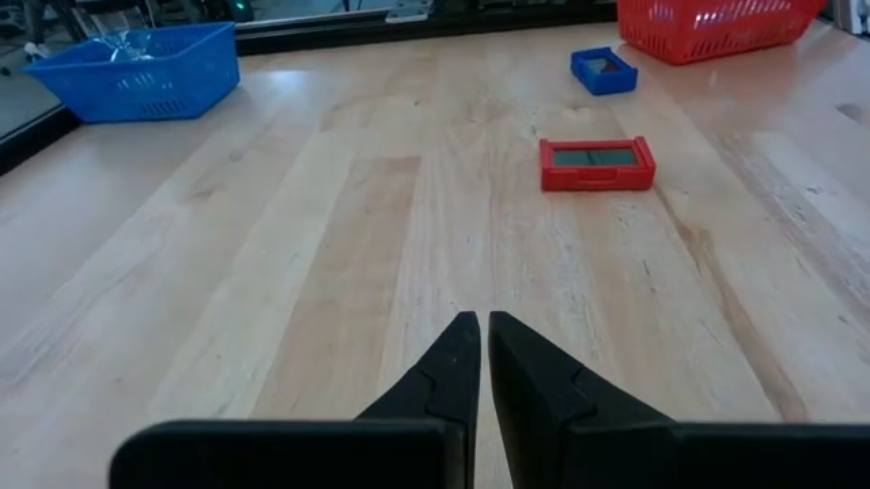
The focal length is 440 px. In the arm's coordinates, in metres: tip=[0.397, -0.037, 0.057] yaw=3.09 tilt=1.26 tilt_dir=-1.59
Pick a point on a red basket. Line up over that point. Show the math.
Red basket: at (707, 27)
Going straight down, the gripper lands at: (486, 452)
Gap right in the picture: about 0.206 m
Gap up in the picture: about 0.312 m
Picture right, in the arm's axes = (cos(yaw), sin(yaw)) = (cos(3.09), sin(3.09)) = (-0.999, 0.052)
Picture up, in the arm's axes = (-sin(yaw), cos(yaw)) = (-0.052, -0.999)
Move = gap right * picture right + gap up * picture up = 0.206 * (-0.999, 0.052) + 0.312 * (-0.052, -0.999) = (-0.222, -0.301) m
Target = tip + move = (0.397, -0.037) + (-0.222, -0.301) = (0.175, -0.338) m
Length of the move = sqrt((-0.222)^2 + (-0.301)^2) = 0.374 m
Lined up before the move (within 0.02 m)? 0.374 >= 0.02, so no
